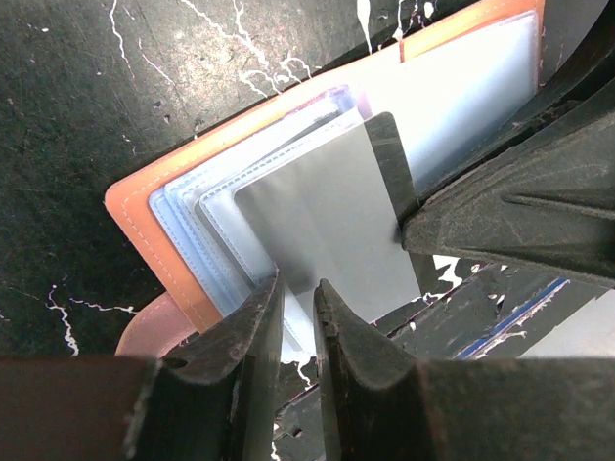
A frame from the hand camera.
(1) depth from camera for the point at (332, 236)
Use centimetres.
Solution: 14.9 centimetres.
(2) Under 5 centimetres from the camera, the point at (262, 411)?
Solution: No
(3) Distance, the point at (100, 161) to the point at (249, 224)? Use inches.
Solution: approx 1.8 inches
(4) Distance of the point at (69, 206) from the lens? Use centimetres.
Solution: The depth is 11.2 centimetres.
